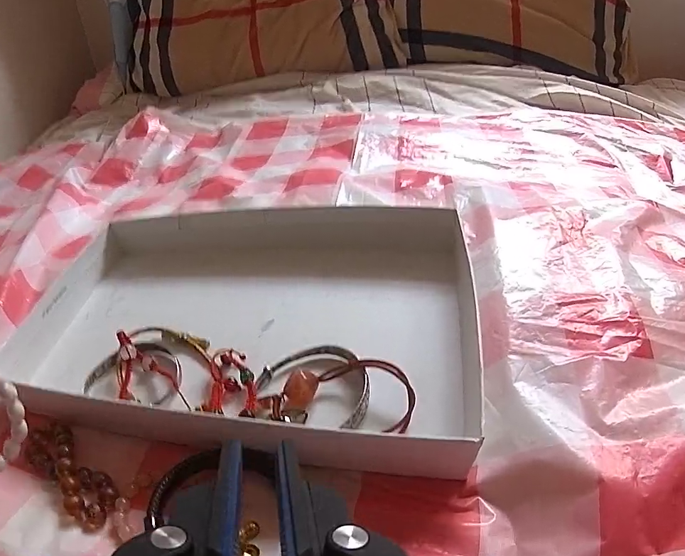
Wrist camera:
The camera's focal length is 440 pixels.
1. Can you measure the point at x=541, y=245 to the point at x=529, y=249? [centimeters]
~1.3 cm
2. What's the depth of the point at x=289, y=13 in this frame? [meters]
~0.814 m
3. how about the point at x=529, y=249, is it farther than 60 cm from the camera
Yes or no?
No
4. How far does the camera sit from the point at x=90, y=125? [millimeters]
~840 mm
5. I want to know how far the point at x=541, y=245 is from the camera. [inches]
~11.5 in
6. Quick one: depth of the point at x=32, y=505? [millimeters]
~163 mm
